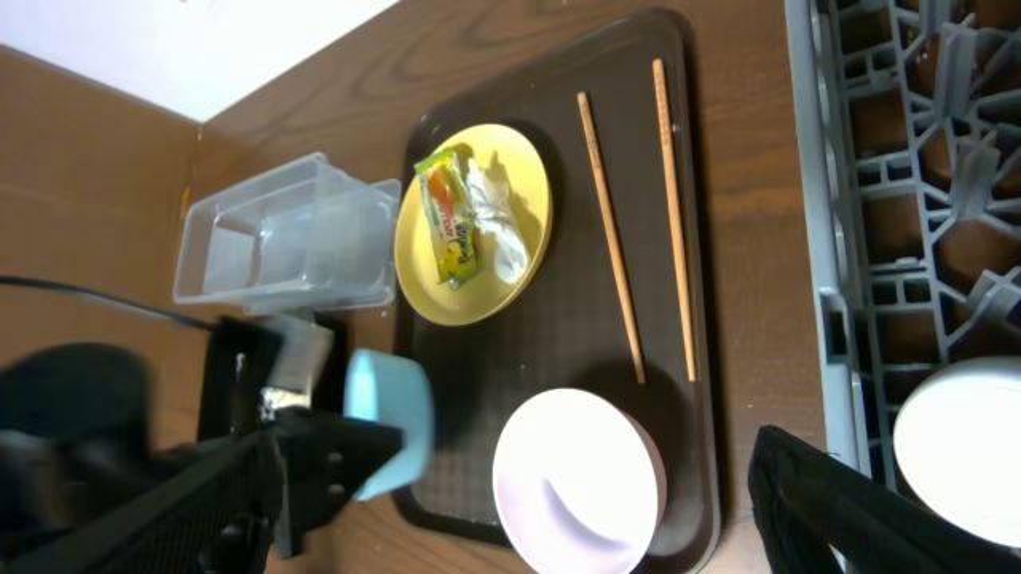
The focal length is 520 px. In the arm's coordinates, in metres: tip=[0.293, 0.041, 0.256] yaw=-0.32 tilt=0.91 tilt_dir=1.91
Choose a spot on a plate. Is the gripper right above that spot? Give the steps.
Plate: at (504, 153)
Where the gripper would land: (793, 435)
Error right in the image ≈ -0.201 m
Error up in the image ≈ 0.236 m
Image right, in the arm's axes = (cos(yaw), sin(yaw)) = (cos(-0.32), sin(-0.32)) = (0.949, -0.315)
Image up, in the arm's axes = (-sin(yaw), cos(yaw)) = (0.315, 0.949)
Move = error right × image right + error up × image up = -0.201 × (0.949, -0.315) + 0.236 × (0.315, 0.949) = (-0.116, 0.287) m
Goal = tip + move = (0.293, 0.041) + (-0.116, 0.287) = (0.177, 0.328) m
Distance to move = √((-0.116)² + 0.287²) = 0.310 m
Lined up (within 0.02 m)? 0.310 ≥ 0.02, so no
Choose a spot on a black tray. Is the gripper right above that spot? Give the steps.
Black tray: at (551, 343)
Where the gripper would land: (793, 435)
Error right in the image ≈ -0.164 m
Error up in the image ≈ 0.065 m
Image right, in the arm's axes = (cos(yaw), sin(yaw)) = (cos(-0.32), sin(-0.32)) = (0.949, -0.315)
Image up, in the arm's axes = (-sin(yaw), cos(yaw)) = (0.315, 0.949)
Move = error right × image right + error up × image up = -0.164 × (0.949, -0.315) + 0.065 × (0.315, 0.949) = (-0.135, 0.113) m
Goal = tip + move = (0.293, 0.041) + (-0.135, 0.113) = (0.158, 0.154) m
Distance to move = √((-0.135)² + 0.113²) = 0.176 m
Lined up (within 0.02 m)? 0.176 ≥ 0.02, so no
